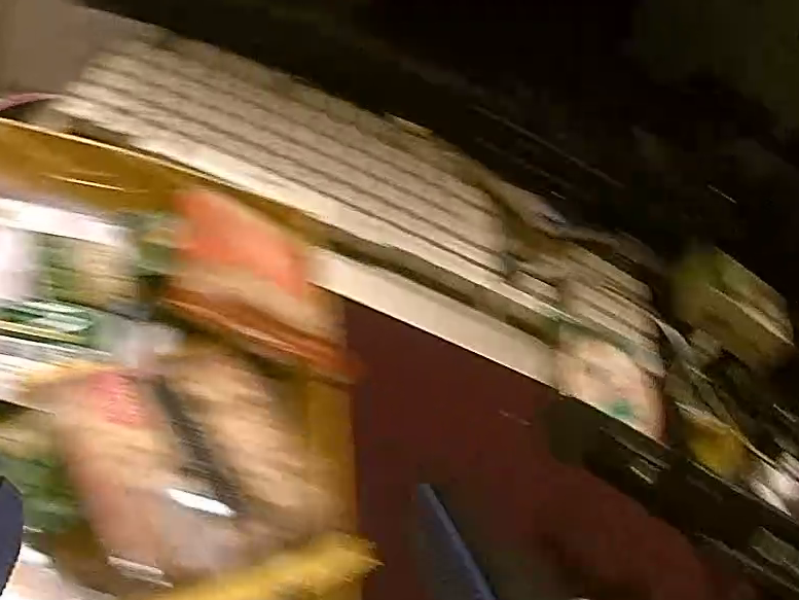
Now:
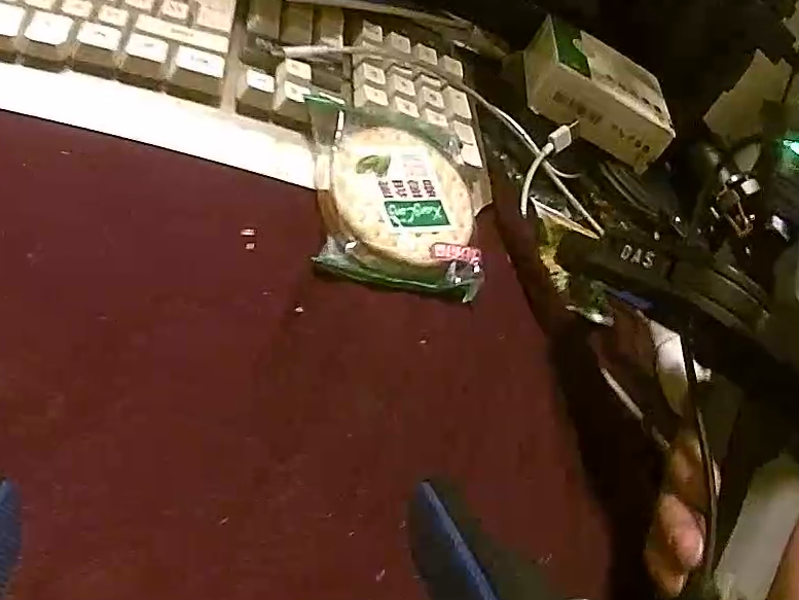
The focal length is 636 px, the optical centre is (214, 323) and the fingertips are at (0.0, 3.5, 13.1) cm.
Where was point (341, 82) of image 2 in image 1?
[561, 296]
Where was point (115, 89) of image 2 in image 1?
[414, 288]
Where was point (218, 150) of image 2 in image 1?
[490, 350]
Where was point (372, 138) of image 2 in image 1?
[594, 349]
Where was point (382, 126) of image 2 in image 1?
[601, 339]
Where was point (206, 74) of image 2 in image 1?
[472, 282]
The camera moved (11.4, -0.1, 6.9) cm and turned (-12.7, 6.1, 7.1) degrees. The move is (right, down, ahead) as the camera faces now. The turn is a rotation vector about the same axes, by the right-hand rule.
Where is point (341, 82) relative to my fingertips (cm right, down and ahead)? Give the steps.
In image 1: (561, 296)
Lens distortion: too large to triangulate
Estimated depth ≈ 30.5 cm
Right of the camera ≈ 6.5 cm
Down from the camera ≈ -12.3 cm
From the fingertips = (right, down, depth) - fingertips = (6.5, -12.3, 30.5) - (0.0, 3.5, 13.1) = (6.5, -15.8, 17.4) cm
Between the fingers? no
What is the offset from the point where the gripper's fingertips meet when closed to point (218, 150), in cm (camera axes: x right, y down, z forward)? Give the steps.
In image 1: (490, 350)
Lens distortion: too large to triangulate
Estimated depth ≈ 27.3 cm
Right of the camera ≈ 0.2 cm
Down from the camera ≈ -7.6 cm
From the fingertips = (right, down, depth) - fingertips = (0.2, -7.6, 27.3) - (0.0, 3.5, 13.1) = (0.2, -11.1, 14.2) cm
Between the fingers? no
